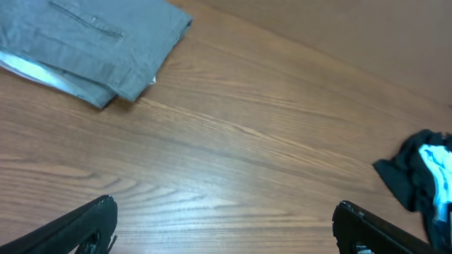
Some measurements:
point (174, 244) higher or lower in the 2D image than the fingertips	lower
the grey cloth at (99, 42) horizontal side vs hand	left
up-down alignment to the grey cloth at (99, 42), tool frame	1.2 inches up
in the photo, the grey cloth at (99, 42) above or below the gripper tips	above
